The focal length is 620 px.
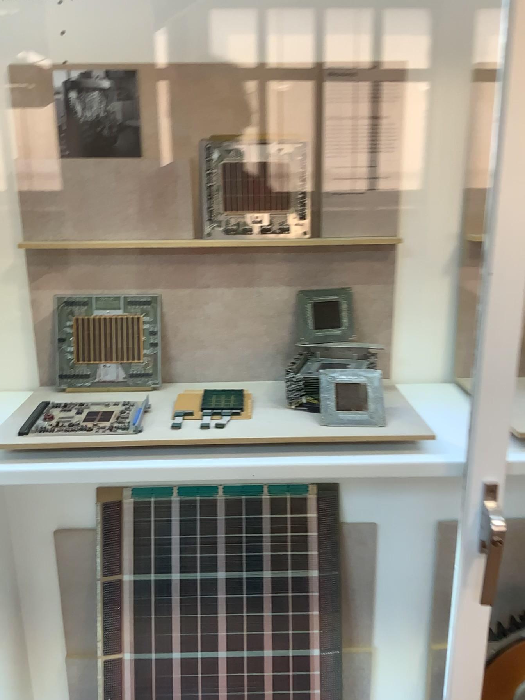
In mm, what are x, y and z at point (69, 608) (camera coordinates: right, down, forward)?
(-445, 595, 1445)

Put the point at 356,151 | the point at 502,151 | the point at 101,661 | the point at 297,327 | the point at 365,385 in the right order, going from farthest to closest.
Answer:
the point at 101,661 > the point at 297,327 > the point at 356,151 > the point at 365,385 > the point at 502,151

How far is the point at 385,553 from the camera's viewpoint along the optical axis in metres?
1.43

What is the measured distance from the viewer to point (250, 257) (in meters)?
1.21

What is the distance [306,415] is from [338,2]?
2.40 feet

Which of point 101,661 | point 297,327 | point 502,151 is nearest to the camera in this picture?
point 502,151

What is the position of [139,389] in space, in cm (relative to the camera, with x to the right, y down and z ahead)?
(-24, 8, 122)

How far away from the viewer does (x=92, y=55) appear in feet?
3.64

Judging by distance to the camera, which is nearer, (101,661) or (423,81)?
(423,81)

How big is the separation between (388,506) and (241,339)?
0.51 meters

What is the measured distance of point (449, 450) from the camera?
1.02 m

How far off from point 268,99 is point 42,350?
2.14 feet

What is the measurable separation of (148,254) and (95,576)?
73 cm

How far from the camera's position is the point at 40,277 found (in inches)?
47.0

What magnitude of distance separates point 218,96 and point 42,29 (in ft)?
1.09

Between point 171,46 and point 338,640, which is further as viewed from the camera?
point 338,640

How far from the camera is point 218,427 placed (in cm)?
103

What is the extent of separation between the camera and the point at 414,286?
4.06 feet

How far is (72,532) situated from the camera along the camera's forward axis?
1.40m

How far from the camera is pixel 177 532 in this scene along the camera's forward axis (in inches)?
53.7

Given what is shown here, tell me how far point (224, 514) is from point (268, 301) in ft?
1.59

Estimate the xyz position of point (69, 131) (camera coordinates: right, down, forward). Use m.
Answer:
(-0.35, -0.40, 1.13)

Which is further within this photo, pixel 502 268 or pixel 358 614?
pixel 358 614
